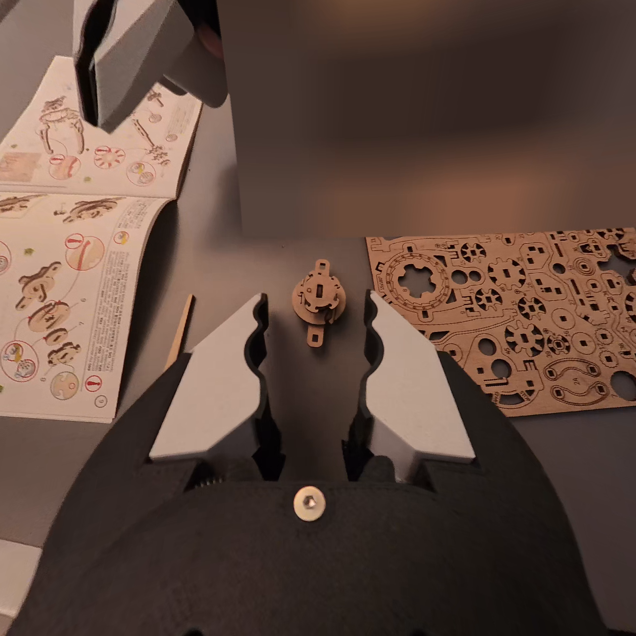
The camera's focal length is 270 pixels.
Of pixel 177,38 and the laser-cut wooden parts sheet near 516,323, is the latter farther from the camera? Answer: yep
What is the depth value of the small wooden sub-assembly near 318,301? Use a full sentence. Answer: The depth at the small wooden sub-assembly near 318,301 is 6 in.
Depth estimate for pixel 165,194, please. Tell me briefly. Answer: The depth at pixel 165,194 is 7 in.
